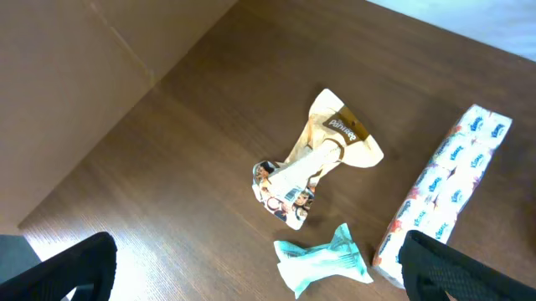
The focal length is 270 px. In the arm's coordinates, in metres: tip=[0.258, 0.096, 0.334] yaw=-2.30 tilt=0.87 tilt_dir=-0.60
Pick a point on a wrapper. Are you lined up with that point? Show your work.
Wrapper: pixel (336, 142)
Where the gripper would land if lowered straight down: (301, 263)
Gap right in the image ≈ 0.061 m
Gap up in the image ≈ 0.178 m
Image right, in the arm's axes = (cos(yaw), sin(yaw)) = (cos(-2.30), sin(-2.30)) = (-0.666, -0.746)
Image up, in the arm's axes = (-sin(yaw), cos(yaw)) = (0.746, -0.666)
Move = gap right · image right + gap up · image up = 0.061 · (-0.666, -0.746) + 0.178 · (0.746, -0.666) = (0.092, -0.164) m
Target = tip + move = (0.258, 0.096) + (0.092, -0.164) = (0.350, -0.068) m
Distance to move = √(0.092² + (-0.164)²) = 0.188 m
Lined up (within 0.02 m)? 0.188 ≥ 0.02, so no
